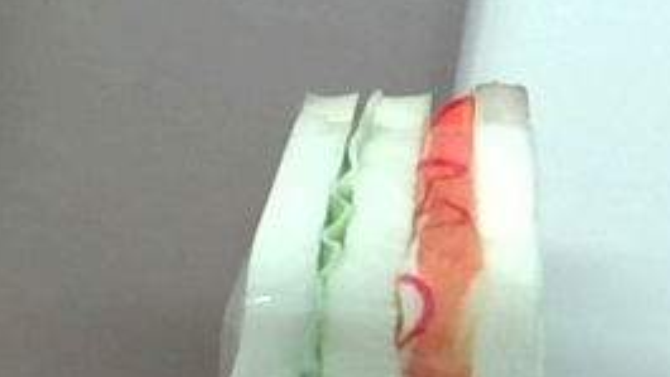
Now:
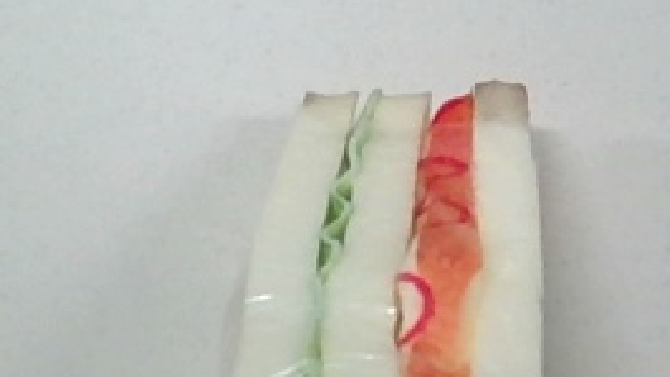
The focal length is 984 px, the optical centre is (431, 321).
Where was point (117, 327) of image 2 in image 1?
[562, 265]
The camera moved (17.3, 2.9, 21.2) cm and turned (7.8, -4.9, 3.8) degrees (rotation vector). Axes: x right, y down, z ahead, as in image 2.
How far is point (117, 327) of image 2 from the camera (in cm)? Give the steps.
Match in image 1: (562, 265)
Lens distortion: small
Without the rotation = (562, 265) rotated by (-7.8, 4.9, -3.8) degrees = (649, 388)
Shift in x = 649 − 117 = 532 px
Pixels from centre = 649 − 431 = 218 px
Depth = (focal length × move right − pixels from centre × move ahead) ÷ shift = (984 × 17.3 − 218 × 21.2) ÷ 532 = (17023.2 − 4621.6) ÷ 532 = 12401.6 ÷ 532 = 23.3 cm
